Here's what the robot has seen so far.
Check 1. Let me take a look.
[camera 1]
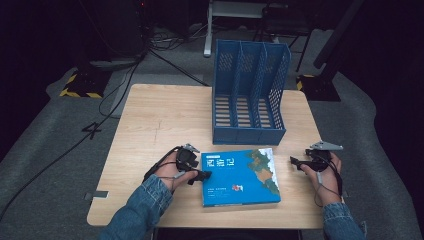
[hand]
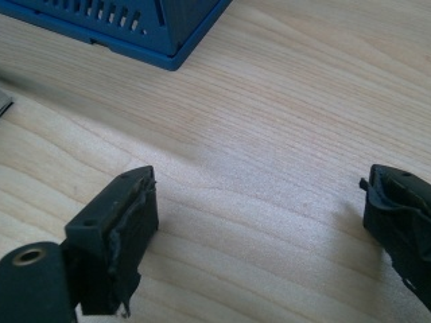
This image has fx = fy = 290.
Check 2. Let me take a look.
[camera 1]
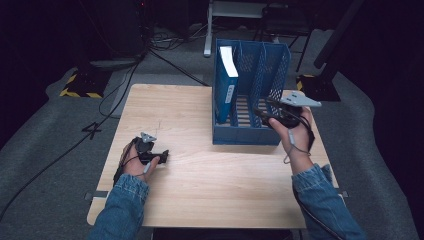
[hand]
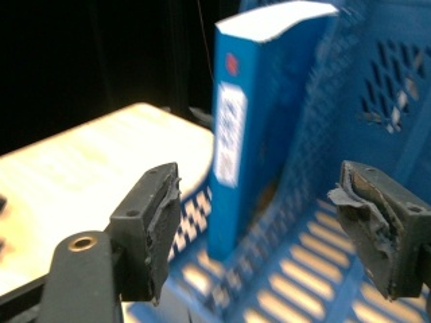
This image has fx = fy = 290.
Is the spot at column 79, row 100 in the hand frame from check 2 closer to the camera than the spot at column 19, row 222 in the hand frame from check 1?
no
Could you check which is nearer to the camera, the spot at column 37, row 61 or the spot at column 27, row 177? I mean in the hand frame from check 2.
the spot at column 27, row 177
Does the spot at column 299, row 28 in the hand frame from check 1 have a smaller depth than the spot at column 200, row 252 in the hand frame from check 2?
yes
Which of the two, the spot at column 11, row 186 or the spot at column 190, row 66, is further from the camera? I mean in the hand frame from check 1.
the spot at column 190, row 66
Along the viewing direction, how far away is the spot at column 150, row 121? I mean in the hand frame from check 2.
about 595 millimeters
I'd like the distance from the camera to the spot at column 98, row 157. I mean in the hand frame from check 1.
about 121 millimeters
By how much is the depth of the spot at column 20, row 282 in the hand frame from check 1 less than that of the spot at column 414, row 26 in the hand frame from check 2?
209 millimeters
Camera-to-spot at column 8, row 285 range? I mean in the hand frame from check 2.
about 311 millimeters
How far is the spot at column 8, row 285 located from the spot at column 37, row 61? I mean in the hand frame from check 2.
about 1096 millimeters
